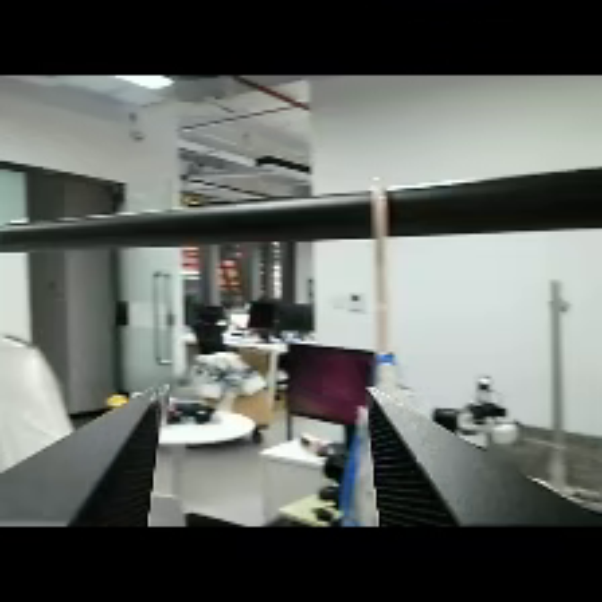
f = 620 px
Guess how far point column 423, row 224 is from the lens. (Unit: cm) I'd say 39.8 centimetres.
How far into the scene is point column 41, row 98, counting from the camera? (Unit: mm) The depth is 4151 millimetres.
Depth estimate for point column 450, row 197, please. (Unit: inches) I'd say 15.2 inches.
